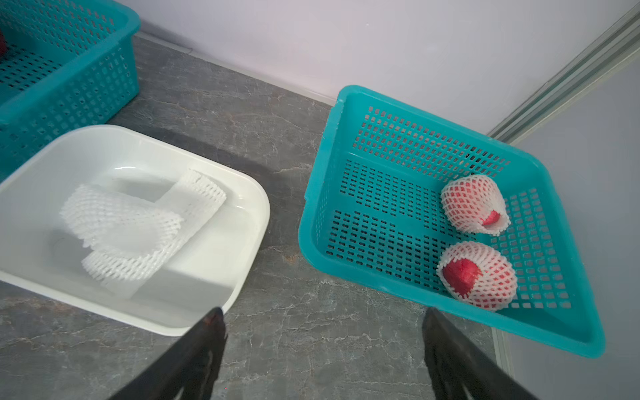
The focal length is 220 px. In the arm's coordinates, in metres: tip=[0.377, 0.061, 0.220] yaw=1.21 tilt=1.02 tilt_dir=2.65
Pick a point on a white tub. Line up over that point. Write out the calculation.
White tub: at (215, 270)
Where the gripper would land: (285, 333)
Error right in the picture ≈ -0.092 m
Error up in the picture ≈ 0.060 m
Picture right, in the arm's axes = (cos(yaw), sin(yaw)) = (cos(1.21), sin(1.21)) = (0.353, 0.936)
Picture up, in the arm's axes = (-sin(yaw), cos(yaw)) = (-0.936, 0.353)
Move = error right × picture right + error up × picture up = -0.092 × (0.353, 0.936) + 0.060 × (-0.936, 0.353) = (-0.089, -0.065) m
New position = tip + move = (0.377, 0.061) + (-0.089, -0.065) = (0.288, -0.004) m
Distance to move = √((-0.089)² + (-0.065)²) = 0.110 m
Lined up to begin with (within 0.02 m)? 0.110 ≥ 0.02, so no
